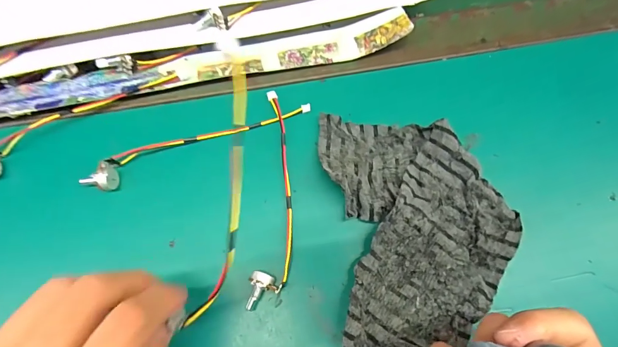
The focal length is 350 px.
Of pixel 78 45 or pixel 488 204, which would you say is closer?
pixel 488 204

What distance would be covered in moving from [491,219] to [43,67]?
1.173 ft

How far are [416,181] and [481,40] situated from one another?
0.153 metres

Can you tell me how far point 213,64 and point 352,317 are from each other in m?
0.221

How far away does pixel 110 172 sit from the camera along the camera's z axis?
26.0 centimetres

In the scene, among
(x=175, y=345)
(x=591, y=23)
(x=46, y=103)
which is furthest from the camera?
(x=591, y=23)

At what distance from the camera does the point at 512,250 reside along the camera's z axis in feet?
0.762

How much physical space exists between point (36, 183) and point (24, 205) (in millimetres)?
19

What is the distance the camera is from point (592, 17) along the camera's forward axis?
0.326 metres

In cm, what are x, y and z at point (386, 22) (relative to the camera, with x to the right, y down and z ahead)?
(6.6, -12.9, 30.2)

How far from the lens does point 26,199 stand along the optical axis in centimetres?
27.4

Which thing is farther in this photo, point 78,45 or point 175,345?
point 78,45

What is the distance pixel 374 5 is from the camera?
0.308 m

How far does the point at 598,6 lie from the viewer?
0.330 metres

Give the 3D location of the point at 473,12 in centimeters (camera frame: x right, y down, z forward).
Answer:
(15.0, -14.6, 32.2)

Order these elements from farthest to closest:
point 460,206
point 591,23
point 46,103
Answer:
point 591,23, point 46,103, point 460,206

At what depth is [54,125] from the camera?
0.274 m

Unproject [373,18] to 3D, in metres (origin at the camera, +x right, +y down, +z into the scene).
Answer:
(0.056, -0.134, 0.307)

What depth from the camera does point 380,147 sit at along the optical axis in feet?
0.901

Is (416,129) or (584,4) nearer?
(416,129)

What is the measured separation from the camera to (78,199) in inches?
11.49

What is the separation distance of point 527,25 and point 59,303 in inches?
15.44

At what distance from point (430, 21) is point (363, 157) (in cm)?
15.3
